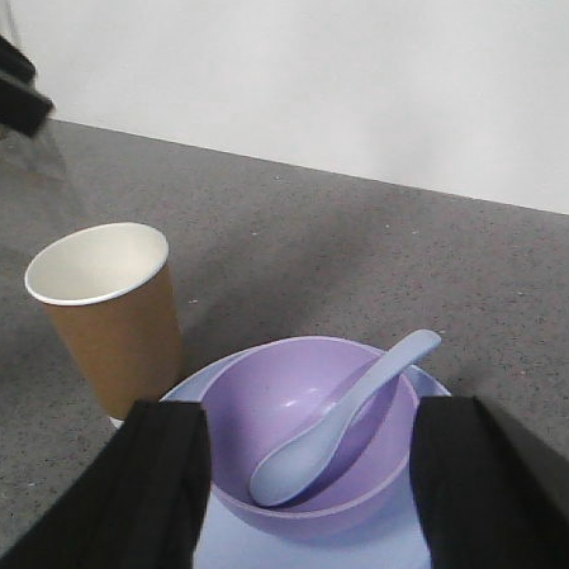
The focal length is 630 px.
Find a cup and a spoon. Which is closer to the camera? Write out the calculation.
Cup: pixel (100, 281), depth ≈ 44.0 cm
Spoon: pixel (294, 463), depth ≈ 38.5 cm
Depths: 38.5 < 44.0
Answer: spoon
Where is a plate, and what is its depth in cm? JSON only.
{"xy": [377, 560], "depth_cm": 34.7}
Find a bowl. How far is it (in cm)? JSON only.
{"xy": [280, 387], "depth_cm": 42.4}
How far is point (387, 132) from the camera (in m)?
0.691
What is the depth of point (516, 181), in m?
0.636
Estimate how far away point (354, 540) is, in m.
0.359
